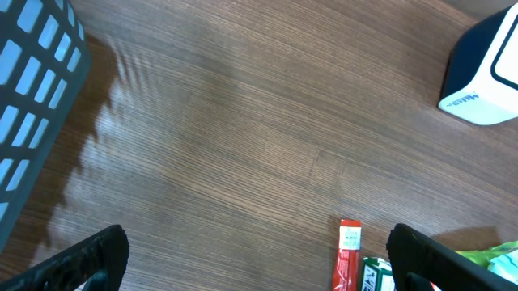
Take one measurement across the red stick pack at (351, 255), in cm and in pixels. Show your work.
Physical size ≈ 2.5 cm
Endpoints: (338, 255), (359, 256)
Apparent size = √((359 - 338)² + (256 - 255)²) = 21 px
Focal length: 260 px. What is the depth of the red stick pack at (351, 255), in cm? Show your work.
Depth = focal length × physical size / apparent size = 260 × 2.5 / 21 = 31.0 cm
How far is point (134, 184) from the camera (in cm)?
27.7
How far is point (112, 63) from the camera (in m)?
0.29
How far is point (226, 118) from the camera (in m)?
0.30
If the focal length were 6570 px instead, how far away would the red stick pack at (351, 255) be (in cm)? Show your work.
Depth = focal length × physical size / apparent size = 6570 × 2.5 / 21 = 782.1 cm
